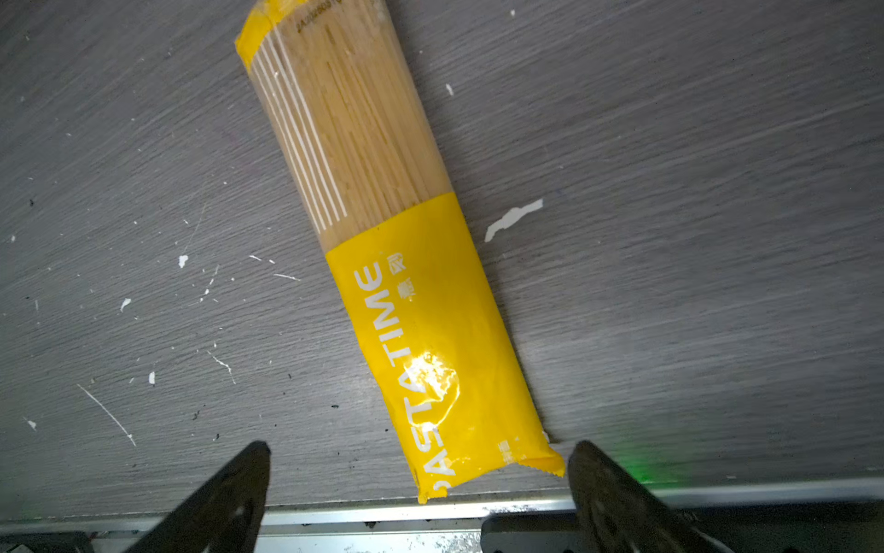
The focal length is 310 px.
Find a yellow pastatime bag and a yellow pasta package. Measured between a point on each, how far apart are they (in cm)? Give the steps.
Yellow pastatime bag: pixel (410, 277), depth: about 15.1 cm
Yellow pasta package: pixel (320, 52), depth: about 14.7 cm
Offset in the image plane: about 10.8 cm
Depth offset = 15.1 - 14.7 = 0.4 cm
Straight-line distance = sqrt(offset in the image plane^2 + depth offset^2) = sqrt(10.8^2 + 0.4^2) = 10.8 cm
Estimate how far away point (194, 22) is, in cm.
18.9
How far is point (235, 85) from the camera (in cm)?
18.8
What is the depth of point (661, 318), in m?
0.152
